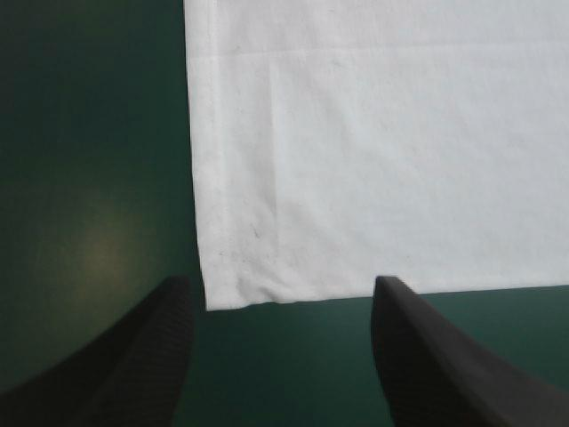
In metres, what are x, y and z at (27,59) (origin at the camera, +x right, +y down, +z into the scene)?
(-0.165, -0.087, 0.290)

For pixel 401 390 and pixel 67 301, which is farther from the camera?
pixel 67 301

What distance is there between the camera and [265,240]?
0.939 ft

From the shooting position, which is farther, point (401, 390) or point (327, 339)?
point (327, 339)

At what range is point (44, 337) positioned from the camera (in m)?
0.284

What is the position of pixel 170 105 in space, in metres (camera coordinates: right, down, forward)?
(-0.073, -0.057, 0.289)

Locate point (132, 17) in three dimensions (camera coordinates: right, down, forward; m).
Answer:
(-0.097, -0.114, 0.290)

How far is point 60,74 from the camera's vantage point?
28.9cm

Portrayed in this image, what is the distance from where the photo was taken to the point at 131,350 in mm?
80

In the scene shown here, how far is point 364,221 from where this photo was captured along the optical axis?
0.949 feet

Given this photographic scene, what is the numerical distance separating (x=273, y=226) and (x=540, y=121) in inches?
7.39

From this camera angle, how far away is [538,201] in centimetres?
29.0

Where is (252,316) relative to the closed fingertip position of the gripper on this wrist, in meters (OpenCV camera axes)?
(-0.020, 0.050, 0.167)

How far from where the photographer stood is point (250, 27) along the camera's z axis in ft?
0.954

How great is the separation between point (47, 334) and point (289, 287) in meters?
0.157

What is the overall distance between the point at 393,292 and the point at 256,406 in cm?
21.8

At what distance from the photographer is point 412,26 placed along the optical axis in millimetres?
291

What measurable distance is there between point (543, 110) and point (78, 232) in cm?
31.3

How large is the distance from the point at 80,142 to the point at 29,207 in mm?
53

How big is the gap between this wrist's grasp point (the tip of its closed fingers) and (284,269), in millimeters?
167

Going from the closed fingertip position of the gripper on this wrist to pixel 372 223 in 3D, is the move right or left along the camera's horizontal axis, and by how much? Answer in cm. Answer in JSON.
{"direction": "right", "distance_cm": 5.9}

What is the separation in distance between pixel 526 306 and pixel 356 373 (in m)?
0.117

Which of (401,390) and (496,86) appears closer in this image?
(401,390)

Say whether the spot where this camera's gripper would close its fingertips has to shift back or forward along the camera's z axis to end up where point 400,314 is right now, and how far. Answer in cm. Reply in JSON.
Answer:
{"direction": "back", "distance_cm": 2.5}

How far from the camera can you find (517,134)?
0.952ft
